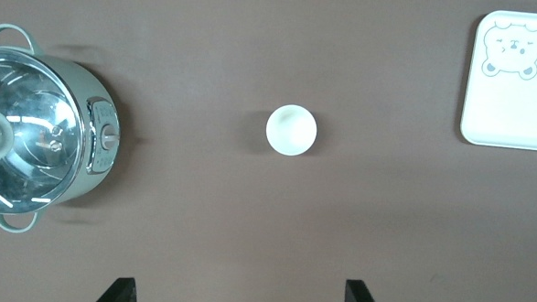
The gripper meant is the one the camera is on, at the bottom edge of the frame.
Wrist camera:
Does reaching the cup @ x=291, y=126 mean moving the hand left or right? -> Right, no doubt.
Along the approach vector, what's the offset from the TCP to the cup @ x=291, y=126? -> 42.4 centimeters along the approach axis.
